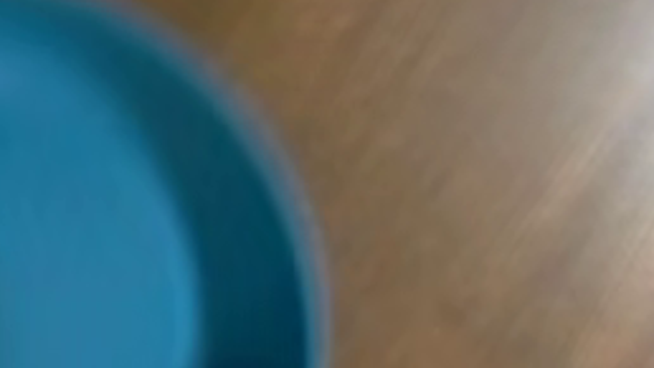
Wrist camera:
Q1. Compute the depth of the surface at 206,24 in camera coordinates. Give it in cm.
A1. 26.8

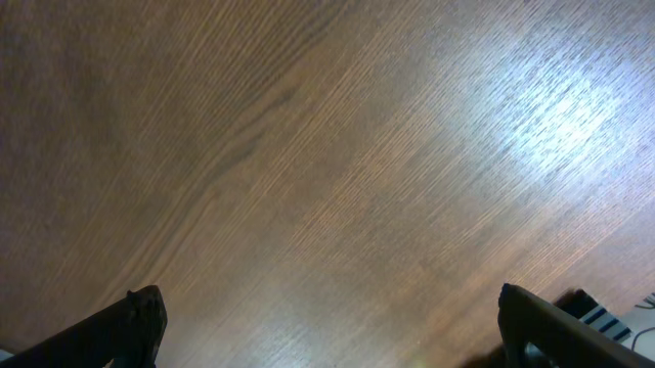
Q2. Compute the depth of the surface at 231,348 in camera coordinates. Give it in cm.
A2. 32.0

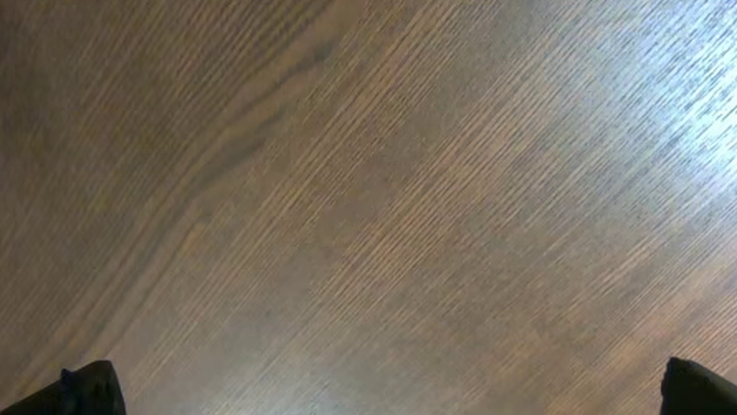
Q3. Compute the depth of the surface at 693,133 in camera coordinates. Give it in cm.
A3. 24.6

